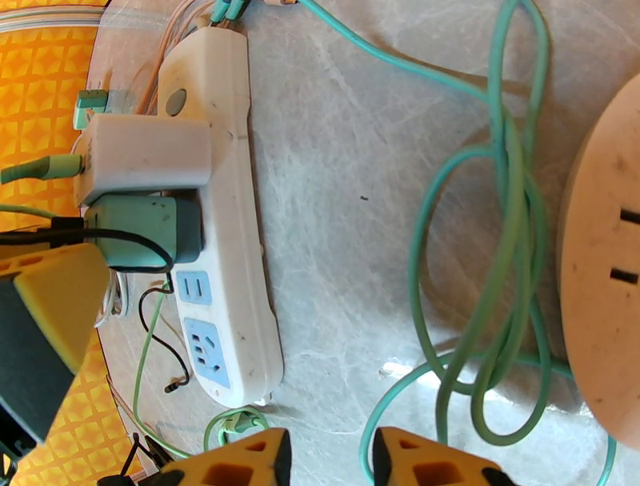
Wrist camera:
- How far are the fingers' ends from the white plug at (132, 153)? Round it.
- around 0.11 m
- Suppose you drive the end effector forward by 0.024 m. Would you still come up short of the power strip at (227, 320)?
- yes
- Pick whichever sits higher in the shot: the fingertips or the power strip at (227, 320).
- the power strip at (227, 320)
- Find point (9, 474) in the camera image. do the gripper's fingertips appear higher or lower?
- higher
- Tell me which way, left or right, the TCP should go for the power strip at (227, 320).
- left
